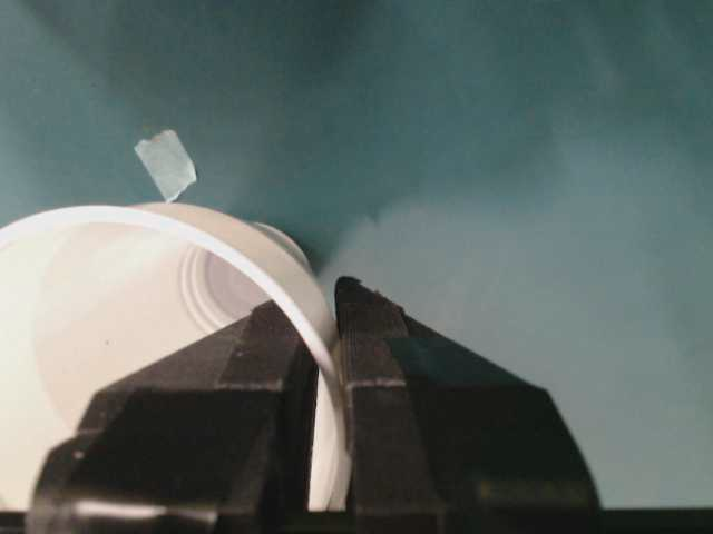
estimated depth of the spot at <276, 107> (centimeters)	17.5
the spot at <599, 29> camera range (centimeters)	16.5
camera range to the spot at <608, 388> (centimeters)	20.2
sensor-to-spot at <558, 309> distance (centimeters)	19.3
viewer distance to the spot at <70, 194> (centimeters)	18.6
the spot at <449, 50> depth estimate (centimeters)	16.8
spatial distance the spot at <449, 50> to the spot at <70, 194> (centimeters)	10.6
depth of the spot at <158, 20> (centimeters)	16.8
